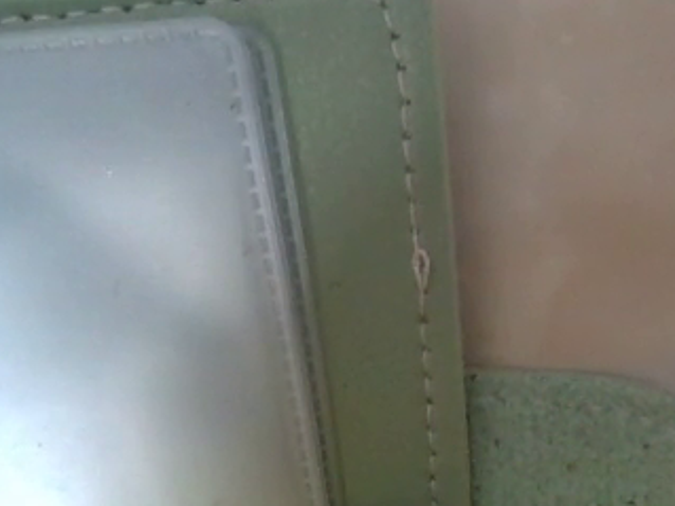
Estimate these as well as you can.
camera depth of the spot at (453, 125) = 0.08 meters
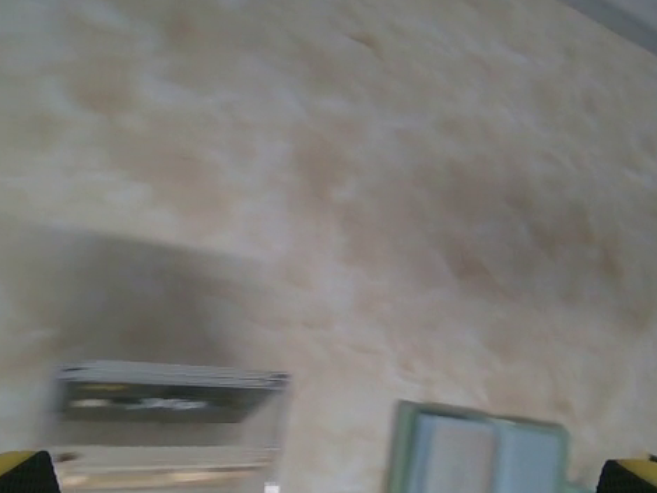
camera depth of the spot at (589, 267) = 0.46 meters
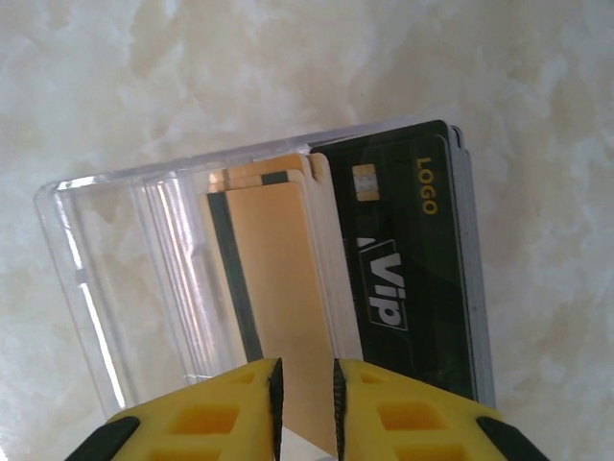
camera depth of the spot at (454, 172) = 0.09 meters
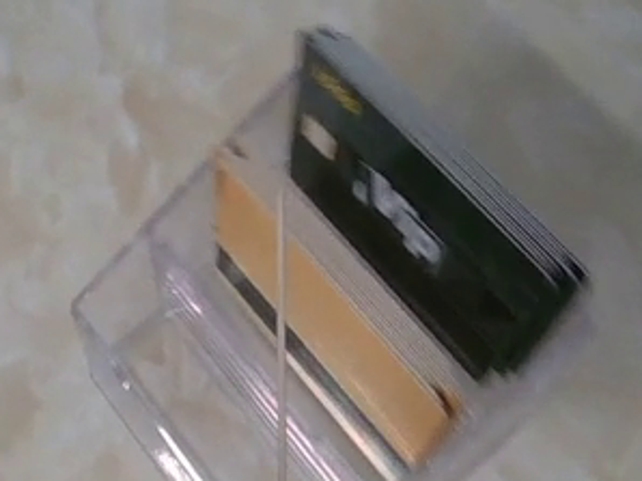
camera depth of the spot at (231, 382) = 0.27 meters
